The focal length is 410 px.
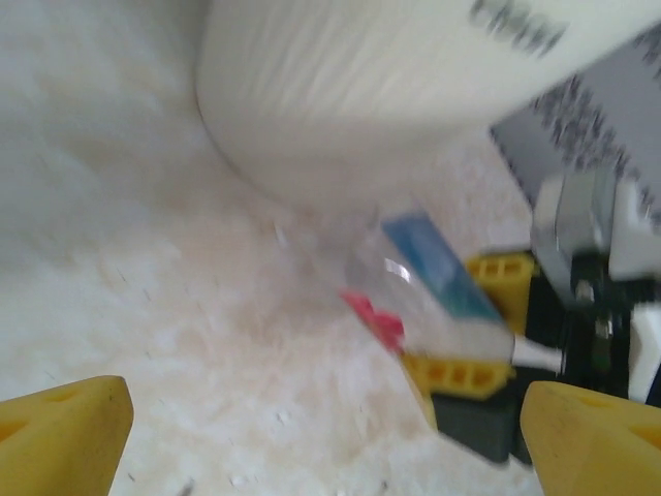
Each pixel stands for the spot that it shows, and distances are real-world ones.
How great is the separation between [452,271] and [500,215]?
328mm

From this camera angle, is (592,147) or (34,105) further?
(592,147)

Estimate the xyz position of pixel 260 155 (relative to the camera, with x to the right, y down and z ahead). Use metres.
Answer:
(-0.048, -0.073, 0.312)

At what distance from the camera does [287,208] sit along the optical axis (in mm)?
366

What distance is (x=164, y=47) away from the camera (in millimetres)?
364

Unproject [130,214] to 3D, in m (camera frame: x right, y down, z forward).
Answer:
(-0.143, -0.027, 0.299)

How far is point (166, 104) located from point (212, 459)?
281 millimetres

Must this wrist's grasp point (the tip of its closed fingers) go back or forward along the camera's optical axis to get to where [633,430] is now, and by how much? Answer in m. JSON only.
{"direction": "back", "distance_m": 0.025}

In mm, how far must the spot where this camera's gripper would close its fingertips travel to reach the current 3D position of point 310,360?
239

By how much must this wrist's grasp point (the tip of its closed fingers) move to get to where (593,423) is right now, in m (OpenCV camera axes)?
(0.047, -0.004, -0.022)

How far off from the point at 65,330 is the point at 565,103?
2.055 feet

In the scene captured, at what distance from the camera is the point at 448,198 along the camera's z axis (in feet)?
1.574

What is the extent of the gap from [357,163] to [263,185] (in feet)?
0.294

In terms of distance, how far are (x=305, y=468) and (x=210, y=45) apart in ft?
1.019

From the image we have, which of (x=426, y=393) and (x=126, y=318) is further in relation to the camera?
(x=126, y=318)

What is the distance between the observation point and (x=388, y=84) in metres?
0.218

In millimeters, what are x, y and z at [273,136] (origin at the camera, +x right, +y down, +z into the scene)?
(-36, -81, 289)

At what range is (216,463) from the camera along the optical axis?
26.9cm

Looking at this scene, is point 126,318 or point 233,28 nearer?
point 233,28

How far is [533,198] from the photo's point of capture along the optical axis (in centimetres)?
61.9

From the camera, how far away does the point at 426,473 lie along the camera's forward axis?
339 millimetres

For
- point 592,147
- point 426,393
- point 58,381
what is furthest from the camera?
point 592,147

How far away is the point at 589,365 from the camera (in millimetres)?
164

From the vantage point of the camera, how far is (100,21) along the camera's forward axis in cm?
34.2

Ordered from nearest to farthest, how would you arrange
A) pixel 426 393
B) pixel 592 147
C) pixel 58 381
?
pixel 426 393
pixel 58 381
pixel 592 147

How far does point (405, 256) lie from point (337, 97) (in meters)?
0.100

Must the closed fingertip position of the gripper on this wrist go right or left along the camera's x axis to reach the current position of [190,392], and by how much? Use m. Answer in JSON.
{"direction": "left", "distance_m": 0.092}
